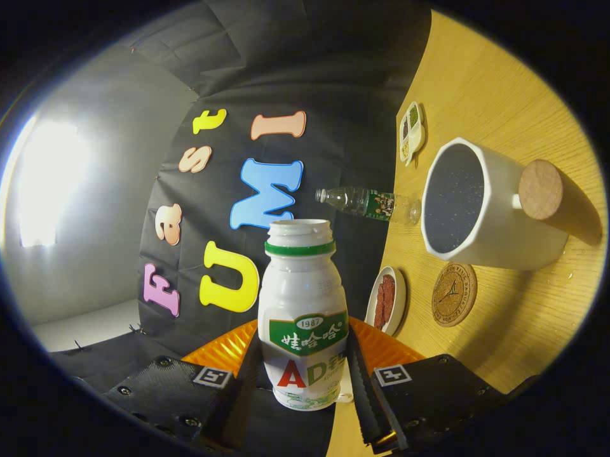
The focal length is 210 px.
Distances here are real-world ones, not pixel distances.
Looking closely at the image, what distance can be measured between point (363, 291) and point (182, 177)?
98.3 cm

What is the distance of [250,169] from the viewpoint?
2.611 feet

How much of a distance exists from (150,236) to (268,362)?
1113 millimetres

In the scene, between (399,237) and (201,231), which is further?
(201,231)

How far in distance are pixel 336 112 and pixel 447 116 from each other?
0.594 m

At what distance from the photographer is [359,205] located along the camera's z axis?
375mm

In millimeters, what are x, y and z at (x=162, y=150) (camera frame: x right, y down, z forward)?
(-831, -533, 931)

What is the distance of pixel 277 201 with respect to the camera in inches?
29.91

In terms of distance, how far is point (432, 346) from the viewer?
178 millimetres

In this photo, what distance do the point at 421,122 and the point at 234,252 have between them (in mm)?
777

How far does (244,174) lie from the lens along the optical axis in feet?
2.621

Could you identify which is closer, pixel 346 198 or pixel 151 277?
pixel 346 198

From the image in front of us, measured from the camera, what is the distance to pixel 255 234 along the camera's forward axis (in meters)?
0.763

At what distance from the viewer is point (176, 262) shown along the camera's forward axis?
0.826 meters

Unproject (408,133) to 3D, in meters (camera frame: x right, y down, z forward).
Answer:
(0.270, -0.290, 0.445)

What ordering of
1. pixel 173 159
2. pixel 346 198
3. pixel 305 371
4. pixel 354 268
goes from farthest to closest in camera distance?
pixel 173 159 > pixel 354 268 > pixel 346 198 > pixel 305 371

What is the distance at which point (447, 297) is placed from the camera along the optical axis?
7.52 inches

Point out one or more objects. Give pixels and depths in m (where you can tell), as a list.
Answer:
- white cup (486, 209)
- white bottle (303, 311): 0.093 m
- round coaster (455, 294): 0.178 m
- table (505, 101)
